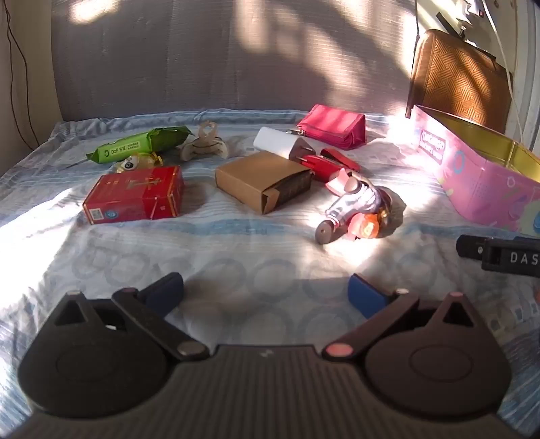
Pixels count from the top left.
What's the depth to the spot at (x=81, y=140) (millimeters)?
371 mm
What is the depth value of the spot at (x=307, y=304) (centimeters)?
13.2 cm
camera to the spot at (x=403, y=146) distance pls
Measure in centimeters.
34.8 cm
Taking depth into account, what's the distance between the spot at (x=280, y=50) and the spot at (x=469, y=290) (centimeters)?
41.9 cm
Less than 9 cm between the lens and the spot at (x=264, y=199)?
no
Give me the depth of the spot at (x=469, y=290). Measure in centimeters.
12.9 cm
